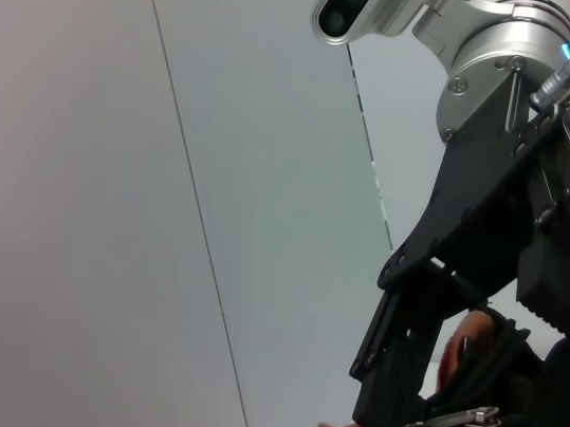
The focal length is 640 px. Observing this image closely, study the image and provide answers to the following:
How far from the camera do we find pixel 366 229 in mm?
882

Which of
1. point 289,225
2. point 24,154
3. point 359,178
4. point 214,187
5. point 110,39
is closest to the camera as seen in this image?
point 24,154

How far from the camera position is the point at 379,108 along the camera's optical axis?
2.984 ft

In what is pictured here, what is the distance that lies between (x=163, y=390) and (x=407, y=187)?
0.495 m

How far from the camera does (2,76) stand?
0.459 m

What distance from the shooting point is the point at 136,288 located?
535 mm

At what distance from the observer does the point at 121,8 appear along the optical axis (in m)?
0.564

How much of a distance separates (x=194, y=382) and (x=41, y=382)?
6.10 inches

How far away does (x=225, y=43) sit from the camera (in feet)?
2.239

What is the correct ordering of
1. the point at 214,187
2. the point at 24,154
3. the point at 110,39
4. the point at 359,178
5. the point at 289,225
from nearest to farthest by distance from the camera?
the point at 24,154 < the point at 110,39 < the point at 214,187 < the point at 289,225 < the point at 359,178

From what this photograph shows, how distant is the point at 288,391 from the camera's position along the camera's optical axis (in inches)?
27.08

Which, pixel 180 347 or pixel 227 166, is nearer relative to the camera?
pixel 180 347

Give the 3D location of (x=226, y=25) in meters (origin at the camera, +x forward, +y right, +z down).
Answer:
(0.688, -0.062, -0.202)

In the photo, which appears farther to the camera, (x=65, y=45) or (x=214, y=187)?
(x=214, y=187)

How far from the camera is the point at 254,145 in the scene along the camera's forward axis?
69.9 cm

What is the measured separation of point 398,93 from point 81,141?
0.509 meters

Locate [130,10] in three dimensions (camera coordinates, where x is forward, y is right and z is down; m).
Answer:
(0.574, -0.138, -0.182)

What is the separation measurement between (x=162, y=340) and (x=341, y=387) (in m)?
0.297

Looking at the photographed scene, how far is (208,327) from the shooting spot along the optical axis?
601mm

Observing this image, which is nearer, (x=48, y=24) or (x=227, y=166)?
(x=48, y=24)

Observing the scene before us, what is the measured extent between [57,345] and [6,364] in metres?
0.041

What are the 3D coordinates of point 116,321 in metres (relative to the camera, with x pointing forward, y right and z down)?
(0.514, -0.134, 0.087)

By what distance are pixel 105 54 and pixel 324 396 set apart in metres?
0.443
